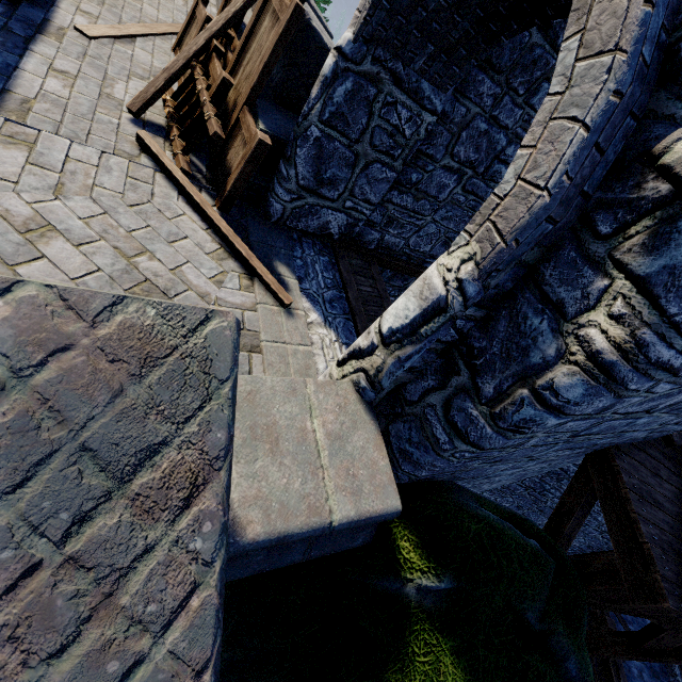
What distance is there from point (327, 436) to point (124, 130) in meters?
4.89

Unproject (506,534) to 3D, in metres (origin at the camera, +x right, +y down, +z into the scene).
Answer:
(1.39, 1.62, 2.86)

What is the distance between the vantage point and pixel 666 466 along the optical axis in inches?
189

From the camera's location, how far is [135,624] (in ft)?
2.95

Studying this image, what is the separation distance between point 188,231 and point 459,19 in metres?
3.54

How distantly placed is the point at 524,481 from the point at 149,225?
9.90 meters

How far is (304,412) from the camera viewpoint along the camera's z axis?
7.50 feet

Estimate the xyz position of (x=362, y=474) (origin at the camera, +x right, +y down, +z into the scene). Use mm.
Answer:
(145, 885, 2258)

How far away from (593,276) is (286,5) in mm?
4596

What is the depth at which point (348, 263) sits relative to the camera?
5539 mm

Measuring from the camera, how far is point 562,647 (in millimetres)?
3293

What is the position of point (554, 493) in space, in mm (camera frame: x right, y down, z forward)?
(5610, 4015, 8953)

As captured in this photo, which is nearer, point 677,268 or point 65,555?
point 65,555

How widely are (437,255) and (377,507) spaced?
17.9 feet

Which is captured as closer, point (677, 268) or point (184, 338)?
point (184, 338)

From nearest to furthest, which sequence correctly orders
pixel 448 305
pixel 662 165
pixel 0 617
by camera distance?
pixel 0 617
pixel 662 165
pixel 448 305

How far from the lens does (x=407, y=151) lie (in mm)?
4520

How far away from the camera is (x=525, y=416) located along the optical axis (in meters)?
1.89

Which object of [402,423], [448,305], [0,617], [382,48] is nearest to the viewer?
[0,617]

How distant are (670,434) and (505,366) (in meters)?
5.08

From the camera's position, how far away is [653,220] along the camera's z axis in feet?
4.80

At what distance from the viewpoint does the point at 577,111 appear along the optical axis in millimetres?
1520
